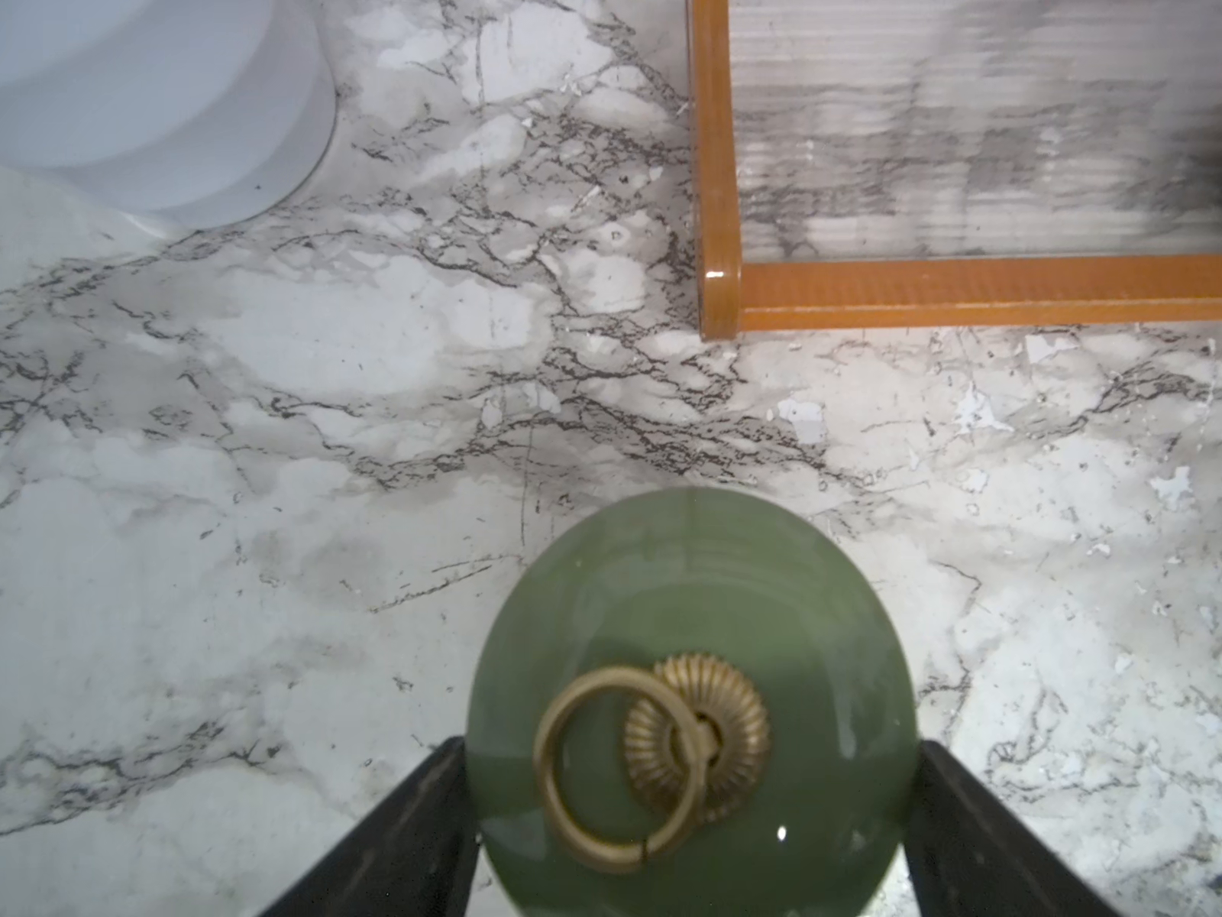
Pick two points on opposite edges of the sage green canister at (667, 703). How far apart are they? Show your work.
Real span ≈ 6.8 cm
Endpoints: (470, 703), (912, 703)
Span in pixels = 912 - 470 = 442 px
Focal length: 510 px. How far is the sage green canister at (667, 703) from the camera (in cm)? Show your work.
Depth = focal length * real span / span in pixels = 510 * 6.8 / 442 = 7.8 cm
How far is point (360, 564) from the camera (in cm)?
16.6
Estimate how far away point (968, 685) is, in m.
0.160
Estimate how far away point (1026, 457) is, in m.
0.173
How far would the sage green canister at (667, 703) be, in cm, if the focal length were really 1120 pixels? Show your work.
Depth = focal length * real span / span in pixels = 1120 * 6.8 / 442 = 17.2 cm
